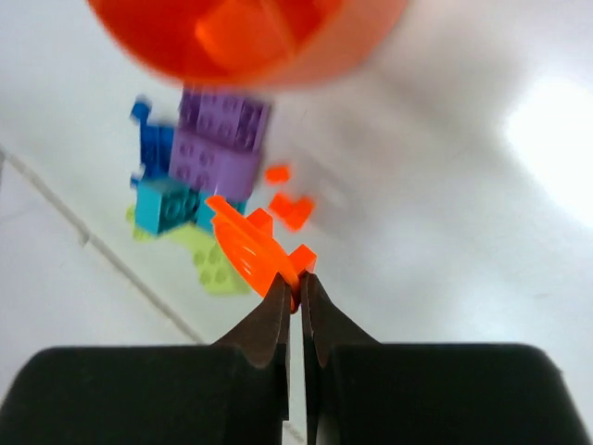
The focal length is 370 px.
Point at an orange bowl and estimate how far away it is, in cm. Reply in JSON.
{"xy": [198, 42], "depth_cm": 20.3}
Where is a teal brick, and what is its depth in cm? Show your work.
Location: (168, 203)
Endpoints: (136, 206), (199, 206)
Apparent size = 199 - 136 = 63 px
Real size ≈ 4.3 cm
Distance from the camera = focal length · real size / apparent size = 370 · 4.3 / 63 = 25.3 cm
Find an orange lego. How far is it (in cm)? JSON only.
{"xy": [247, 245], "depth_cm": 14.2}
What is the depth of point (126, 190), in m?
0.320
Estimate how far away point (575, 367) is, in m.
0.213
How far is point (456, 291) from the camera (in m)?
0.229
